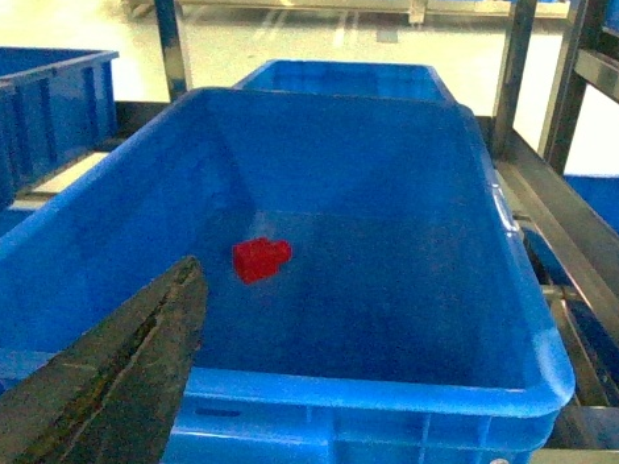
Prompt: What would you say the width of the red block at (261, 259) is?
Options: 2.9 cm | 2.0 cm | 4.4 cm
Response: 4.4 cm

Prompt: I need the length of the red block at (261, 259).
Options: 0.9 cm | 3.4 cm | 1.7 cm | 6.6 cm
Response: 6.6 cm

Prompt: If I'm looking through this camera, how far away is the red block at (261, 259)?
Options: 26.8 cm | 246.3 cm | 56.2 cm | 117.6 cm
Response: 56.2 cm

